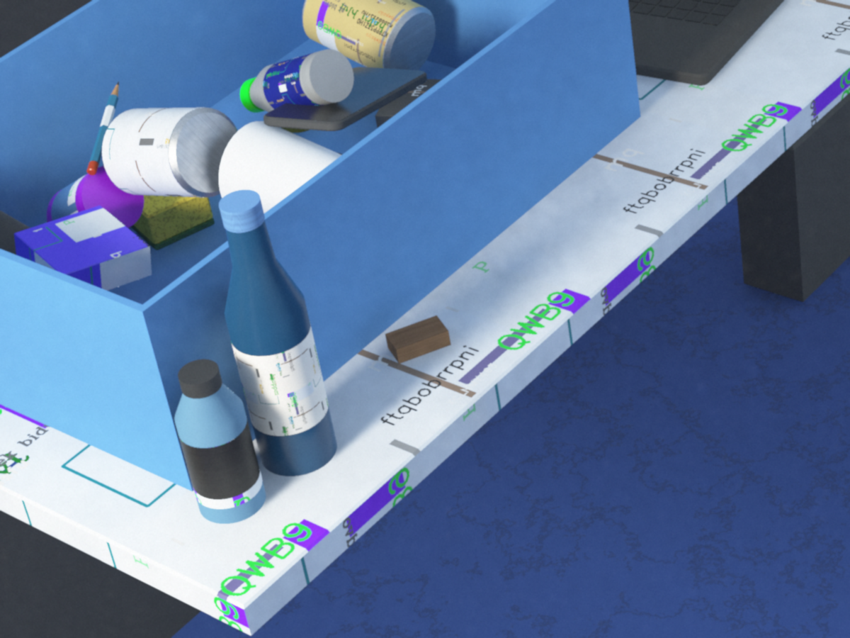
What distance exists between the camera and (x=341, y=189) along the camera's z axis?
1711 mm

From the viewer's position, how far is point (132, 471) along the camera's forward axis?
1.71 meters

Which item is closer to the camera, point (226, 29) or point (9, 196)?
point (9, 196)

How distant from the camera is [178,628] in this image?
2.85m

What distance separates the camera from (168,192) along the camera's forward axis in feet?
6.01

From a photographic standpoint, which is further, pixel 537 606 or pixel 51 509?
pixel 537 606

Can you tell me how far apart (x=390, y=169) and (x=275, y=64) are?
6.97 inches

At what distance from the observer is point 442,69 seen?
7.017ft

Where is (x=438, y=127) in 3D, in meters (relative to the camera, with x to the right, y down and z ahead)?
(0.011, -0.155, 1.786)

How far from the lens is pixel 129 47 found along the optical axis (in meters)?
2.04

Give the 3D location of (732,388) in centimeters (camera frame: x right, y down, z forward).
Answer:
(43.2, 9.7, 309.1)

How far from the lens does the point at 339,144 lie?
205.4 cm

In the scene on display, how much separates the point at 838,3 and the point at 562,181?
38.1cm

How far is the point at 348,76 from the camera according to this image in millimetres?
1829

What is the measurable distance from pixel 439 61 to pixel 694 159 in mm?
321

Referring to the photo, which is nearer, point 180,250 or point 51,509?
point 51,509

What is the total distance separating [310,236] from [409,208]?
11.8 centimetres
